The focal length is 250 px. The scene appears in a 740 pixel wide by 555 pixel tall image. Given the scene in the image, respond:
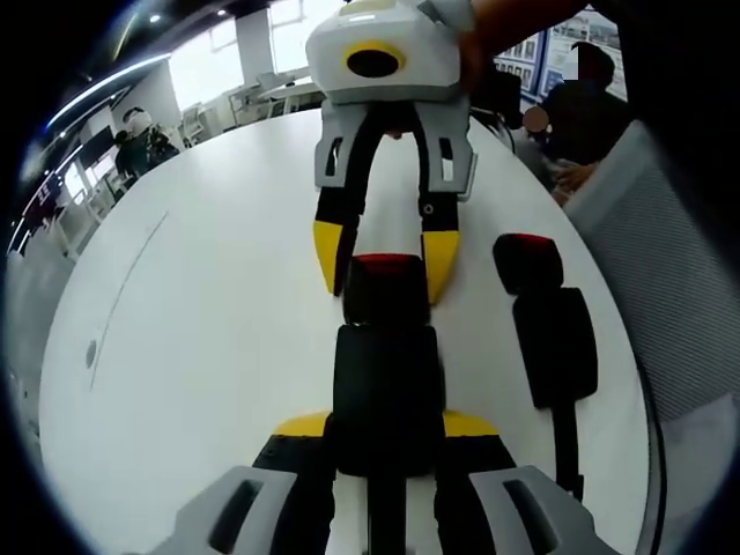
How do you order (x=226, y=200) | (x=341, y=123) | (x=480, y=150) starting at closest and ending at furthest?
(x=341, y=123) → (x=226, y=200) → (x=480, y=150)

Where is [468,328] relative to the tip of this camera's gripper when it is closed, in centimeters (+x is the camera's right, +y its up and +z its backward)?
(5.3, 3.8, -3.6)

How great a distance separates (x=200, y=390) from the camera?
0.13 metres

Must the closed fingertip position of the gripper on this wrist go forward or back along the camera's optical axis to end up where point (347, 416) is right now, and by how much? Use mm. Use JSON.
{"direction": "back", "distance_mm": 23}

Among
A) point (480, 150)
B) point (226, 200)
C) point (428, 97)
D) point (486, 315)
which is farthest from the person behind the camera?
point (480, 150)

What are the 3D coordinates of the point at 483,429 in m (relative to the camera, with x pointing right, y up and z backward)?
(0.041, -0.054, -0.083)

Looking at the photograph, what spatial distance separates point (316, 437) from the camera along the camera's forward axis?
80 mm

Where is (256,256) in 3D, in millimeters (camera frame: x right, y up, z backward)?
(-111, 36, -193)

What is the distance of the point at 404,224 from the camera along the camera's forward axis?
0.21 meters

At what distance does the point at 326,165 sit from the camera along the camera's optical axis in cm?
13.7

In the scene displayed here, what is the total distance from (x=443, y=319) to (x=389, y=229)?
9.4cm

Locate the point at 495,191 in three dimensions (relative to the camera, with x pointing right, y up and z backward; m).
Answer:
(0.131, 0.122, -0.243)

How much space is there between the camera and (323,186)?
14.1cm

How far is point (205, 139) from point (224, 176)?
5163 millimetres

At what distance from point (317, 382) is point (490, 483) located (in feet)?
0.36

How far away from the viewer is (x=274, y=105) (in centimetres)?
165.4

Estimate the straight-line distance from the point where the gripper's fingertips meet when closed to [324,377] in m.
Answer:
0.04

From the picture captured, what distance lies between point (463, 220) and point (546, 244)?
0.272ft

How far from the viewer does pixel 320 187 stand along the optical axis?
144mm

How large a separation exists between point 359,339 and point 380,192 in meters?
0.18

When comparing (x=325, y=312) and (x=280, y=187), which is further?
(x=280, y=187)

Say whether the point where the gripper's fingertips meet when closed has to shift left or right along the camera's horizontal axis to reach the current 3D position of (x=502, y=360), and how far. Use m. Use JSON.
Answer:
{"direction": "right", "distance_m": 0.072}

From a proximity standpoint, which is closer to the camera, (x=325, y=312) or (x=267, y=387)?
(x=267, y=387)

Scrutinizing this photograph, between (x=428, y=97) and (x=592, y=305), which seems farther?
(x=592, y=305)

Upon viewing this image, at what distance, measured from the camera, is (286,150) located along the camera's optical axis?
1.078 ft

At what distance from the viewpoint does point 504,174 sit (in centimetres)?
27.0

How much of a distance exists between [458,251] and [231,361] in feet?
0.62
